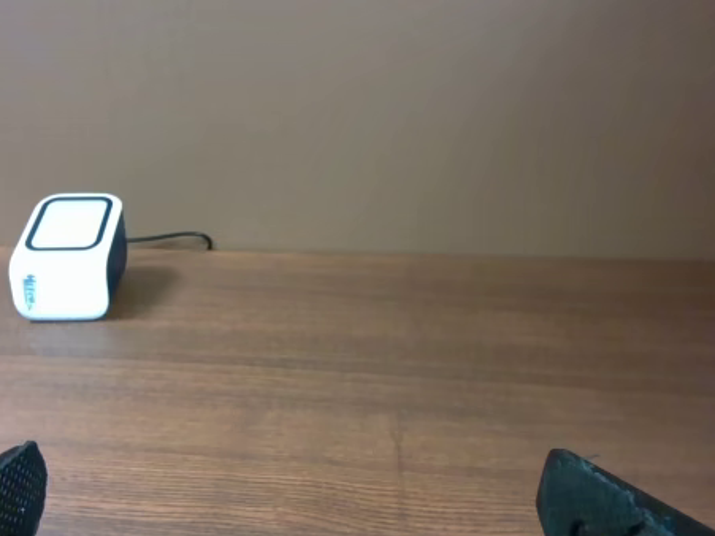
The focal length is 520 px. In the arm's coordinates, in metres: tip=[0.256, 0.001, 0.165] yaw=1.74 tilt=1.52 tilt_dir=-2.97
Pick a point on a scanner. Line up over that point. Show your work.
Scanner: at (70, 252)
Spot straight below the gripper: below the picture
Error right in the picture ≈ -0.206 m
Error up in the picture ≈ 0.365 m
Picture right, in the arm's axes = (cos(yaw), sin(yaw)) = (cos(1.74), sin(1.74)) = (-0.168, 0.986)
Picture up, in the arm's axes = (-sin(yaw), cos(yaw)) = (-0.986, -0.168)
Move = error right × picture right + error up × picture up = -0.206 × (-0.168, 0.986) + 0.365 × (-0.986, -0.168) = (-0.325, -0.264) m
Target = tip + move = (0.256, 0.001) + (-0.325, -0.264) = (-0.069, -0.263) m
Length of the move = √((-0.325)² + (-0.264)²) = 0.419 m
Already lined up (within 0.02 m)? 0.419 ≥ 0.02, so no
